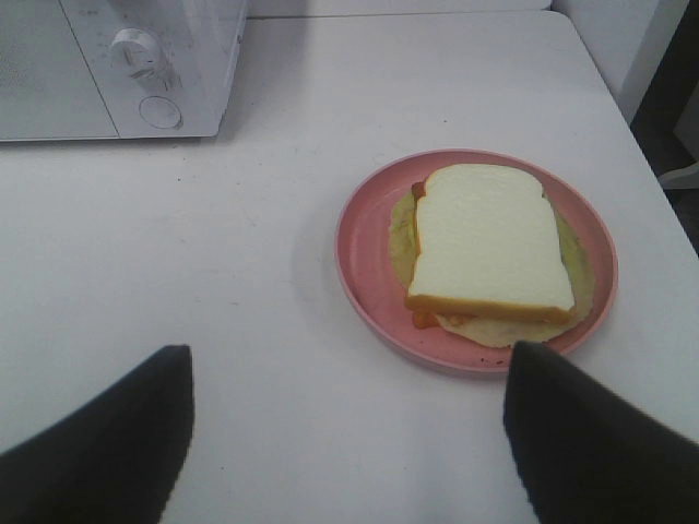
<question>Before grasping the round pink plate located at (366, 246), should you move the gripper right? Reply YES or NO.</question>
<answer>YES</answer>
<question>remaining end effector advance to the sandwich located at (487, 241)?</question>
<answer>25.5 centimeters</answer>
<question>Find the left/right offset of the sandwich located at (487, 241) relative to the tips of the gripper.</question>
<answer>right: 10.3 centimeters</answer>
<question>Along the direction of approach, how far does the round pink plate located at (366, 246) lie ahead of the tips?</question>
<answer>30.5 centimeters</answer>
